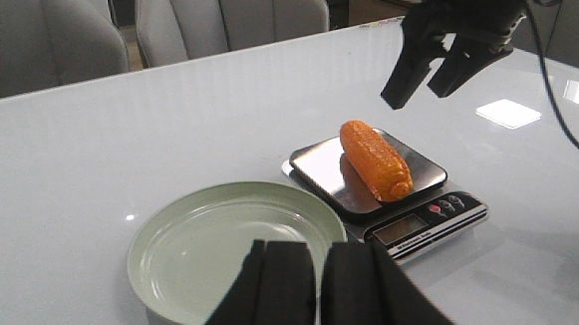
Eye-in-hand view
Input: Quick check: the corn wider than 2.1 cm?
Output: yes
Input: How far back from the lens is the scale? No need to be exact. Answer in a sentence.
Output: I'd estimate 48 cm.
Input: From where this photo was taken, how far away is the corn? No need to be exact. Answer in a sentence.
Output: I'd say 48 cm.
